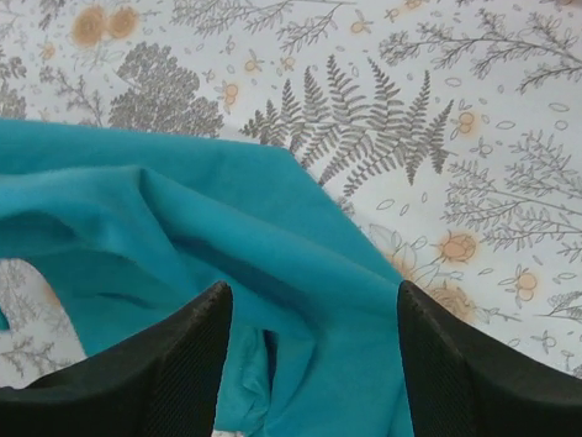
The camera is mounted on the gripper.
### What is the Euclidean distance from the gripper fingertips to the teal cloth at pixel (101,216)? I need it in inches.
4.7 inches

### What is the Euclidean distance from the gripper fingertips to the bare floral table cloth at pixel (502,112)? I need it in inches.
8.5 inches

